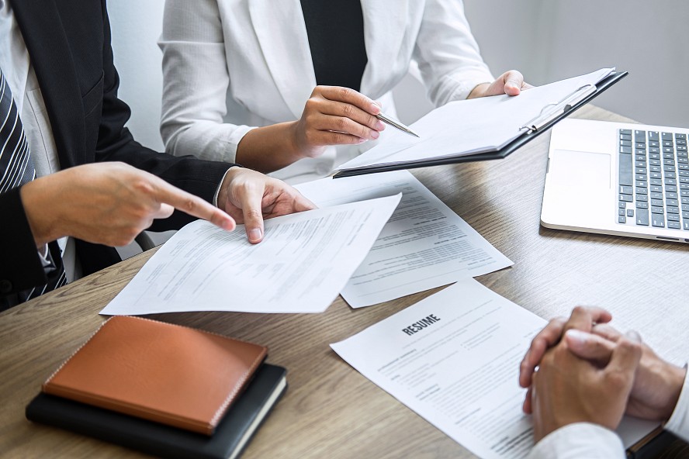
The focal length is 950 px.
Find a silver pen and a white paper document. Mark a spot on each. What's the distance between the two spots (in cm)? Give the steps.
Silver pen: at (396, 124), depth ~ 105.0 cm
White paper document: at (261, 267), depth ~ 87.1 cm
Gap in the image plane ~ 20.0 cm
Depth gap = 105.0 - 87.1 = 17.9 cm
Distance = sqrt(gap in the image plane**2 + depth gap**2) = sqrt(20.0**2 + 17.9**2) = 26.8 cm
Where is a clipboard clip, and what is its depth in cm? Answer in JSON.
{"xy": [558, 108], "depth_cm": 96.9}
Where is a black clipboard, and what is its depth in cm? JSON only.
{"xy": [512, 146], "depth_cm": 90.7}
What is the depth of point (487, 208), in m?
1.030
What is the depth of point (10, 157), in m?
1.016
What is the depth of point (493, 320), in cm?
85.9
